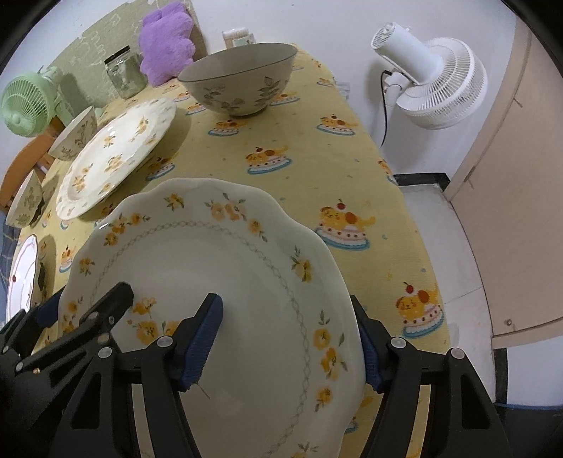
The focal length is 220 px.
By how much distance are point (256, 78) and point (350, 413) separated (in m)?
0.23

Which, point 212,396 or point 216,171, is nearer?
point 212,396

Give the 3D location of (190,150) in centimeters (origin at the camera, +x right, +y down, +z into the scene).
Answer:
(-9.4, -8.3, 20.3)

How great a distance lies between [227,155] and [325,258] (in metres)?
0.14

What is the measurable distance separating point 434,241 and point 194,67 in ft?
3.61

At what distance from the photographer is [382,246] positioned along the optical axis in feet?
0.43

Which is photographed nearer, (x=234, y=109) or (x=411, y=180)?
(x=234, y=109)

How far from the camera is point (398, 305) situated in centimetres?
11.3

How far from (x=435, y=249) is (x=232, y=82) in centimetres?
106.2

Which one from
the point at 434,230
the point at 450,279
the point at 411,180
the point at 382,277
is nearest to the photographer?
the point at 382,277

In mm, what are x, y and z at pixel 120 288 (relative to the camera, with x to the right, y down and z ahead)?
(-108, 38, 113)

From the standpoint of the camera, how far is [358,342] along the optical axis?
0.250 feet

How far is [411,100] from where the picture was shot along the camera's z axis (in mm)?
382

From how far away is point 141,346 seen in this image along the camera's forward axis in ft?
0.35

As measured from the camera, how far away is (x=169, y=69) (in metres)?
0.33

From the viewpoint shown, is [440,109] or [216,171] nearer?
[216,171]

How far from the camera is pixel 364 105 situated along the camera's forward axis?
0.60 metres

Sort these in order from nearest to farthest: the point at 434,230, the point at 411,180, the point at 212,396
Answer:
the point at 212,396 → the point at 434,230 → the point at 411,180

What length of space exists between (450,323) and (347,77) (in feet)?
3.38

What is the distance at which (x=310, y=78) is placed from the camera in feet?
0.86

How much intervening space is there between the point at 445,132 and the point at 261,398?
1.06 meters

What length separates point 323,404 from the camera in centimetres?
7.1

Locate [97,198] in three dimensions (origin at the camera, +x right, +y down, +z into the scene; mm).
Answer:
(-168, -32, 147)
